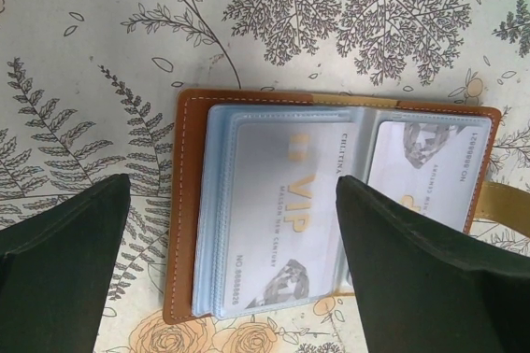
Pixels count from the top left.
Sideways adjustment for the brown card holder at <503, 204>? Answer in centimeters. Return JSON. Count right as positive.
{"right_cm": 13.8}
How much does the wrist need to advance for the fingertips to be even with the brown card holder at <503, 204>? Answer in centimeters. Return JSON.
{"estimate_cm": 2.2}
